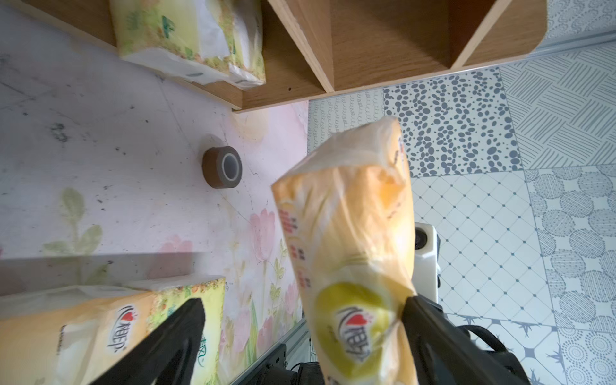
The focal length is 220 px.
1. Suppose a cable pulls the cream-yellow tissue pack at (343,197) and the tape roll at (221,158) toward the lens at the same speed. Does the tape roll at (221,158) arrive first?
no
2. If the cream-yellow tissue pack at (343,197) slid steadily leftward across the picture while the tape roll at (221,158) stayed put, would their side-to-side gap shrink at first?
yes
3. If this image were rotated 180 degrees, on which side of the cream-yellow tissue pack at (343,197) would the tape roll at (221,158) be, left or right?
right
